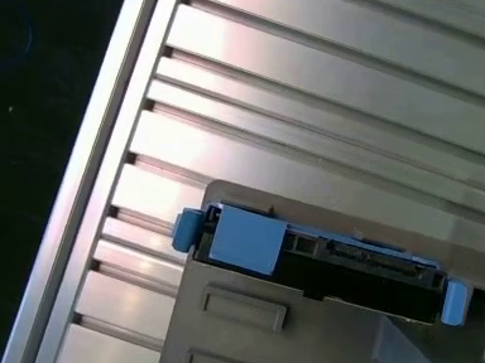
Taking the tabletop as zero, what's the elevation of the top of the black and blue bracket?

It reaches 16.4 cm.

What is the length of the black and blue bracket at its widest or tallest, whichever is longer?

Somewhere around 11.6 cm.

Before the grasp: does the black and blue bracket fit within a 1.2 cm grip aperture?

Nope.

